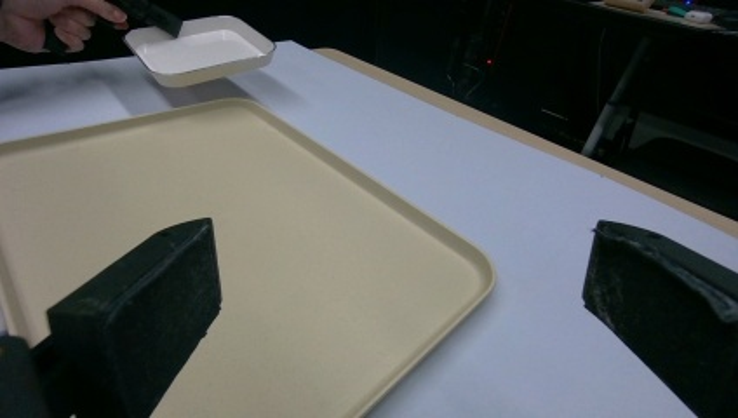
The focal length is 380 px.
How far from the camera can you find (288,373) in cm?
20.9

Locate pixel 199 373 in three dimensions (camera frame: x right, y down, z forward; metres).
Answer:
(-0.092, 0.090, 0.204)

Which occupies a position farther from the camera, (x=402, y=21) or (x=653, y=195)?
(x=402, y=21)

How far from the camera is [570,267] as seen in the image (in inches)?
12.14

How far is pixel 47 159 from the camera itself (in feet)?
1.11

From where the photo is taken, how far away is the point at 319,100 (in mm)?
521

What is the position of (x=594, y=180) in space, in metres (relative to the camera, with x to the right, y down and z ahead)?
(0.258, -0.032, 0.430)

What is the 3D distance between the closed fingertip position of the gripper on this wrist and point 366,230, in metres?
0.20

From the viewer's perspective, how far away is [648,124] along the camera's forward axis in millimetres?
1256

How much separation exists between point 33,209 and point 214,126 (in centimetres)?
18.6

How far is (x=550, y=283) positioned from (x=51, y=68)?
2.131ft

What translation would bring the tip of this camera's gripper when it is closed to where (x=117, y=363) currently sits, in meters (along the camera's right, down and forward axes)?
(-0.046, 0.017, -0.056)

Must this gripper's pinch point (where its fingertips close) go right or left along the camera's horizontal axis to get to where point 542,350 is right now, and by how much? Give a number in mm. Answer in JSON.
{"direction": "right", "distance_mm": 102}

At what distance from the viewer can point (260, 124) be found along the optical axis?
1.440 feet

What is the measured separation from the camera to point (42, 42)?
42.3cm

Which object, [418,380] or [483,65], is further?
[483,65]

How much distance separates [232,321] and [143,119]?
0.28m

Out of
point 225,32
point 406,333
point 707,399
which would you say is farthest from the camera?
point 225,32

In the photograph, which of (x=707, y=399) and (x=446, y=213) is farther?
(x=446, y=213)

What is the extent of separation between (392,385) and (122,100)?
46.0 centimetres

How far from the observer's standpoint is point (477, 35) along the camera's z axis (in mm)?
1870

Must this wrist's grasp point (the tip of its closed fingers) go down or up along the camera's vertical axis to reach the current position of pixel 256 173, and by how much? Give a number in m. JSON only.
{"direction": "up", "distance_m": 0.040}

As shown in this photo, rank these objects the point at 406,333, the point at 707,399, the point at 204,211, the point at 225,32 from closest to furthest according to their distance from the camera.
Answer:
the point at 707,399 → the point at 406,333 → the point at 204,211 → the point at 225,32

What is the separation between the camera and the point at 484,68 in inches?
75.82

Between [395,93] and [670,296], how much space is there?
54.2 centimetres

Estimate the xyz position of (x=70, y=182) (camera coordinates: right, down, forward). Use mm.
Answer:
(-252, -22, 318)

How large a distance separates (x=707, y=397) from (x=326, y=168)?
34.2 centimetres
